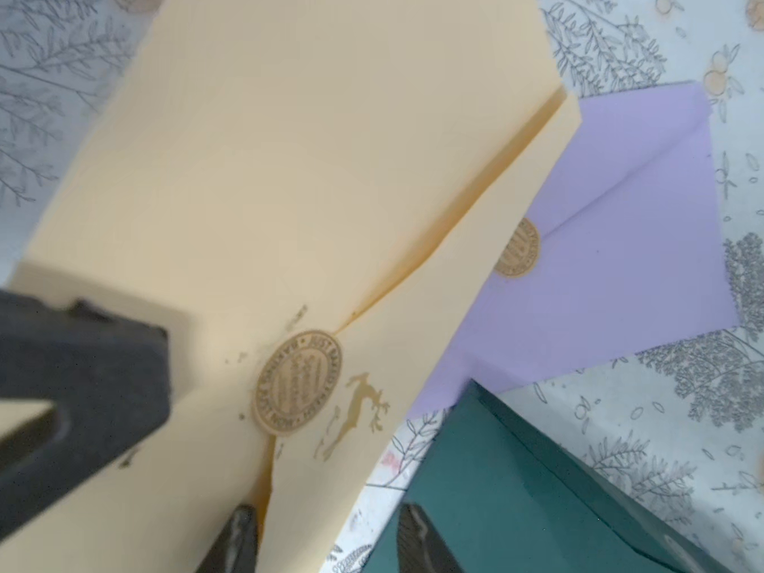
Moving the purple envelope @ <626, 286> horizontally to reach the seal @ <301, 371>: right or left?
left
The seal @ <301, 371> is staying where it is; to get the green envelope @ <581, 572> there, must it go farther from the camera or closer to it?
closer
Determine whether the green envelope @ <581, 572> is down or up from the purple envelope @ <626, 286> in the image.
down
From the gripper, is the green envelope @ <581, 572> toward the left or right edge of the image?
right
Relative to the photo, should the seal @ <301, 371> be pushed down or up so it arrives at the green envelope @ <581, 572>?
down
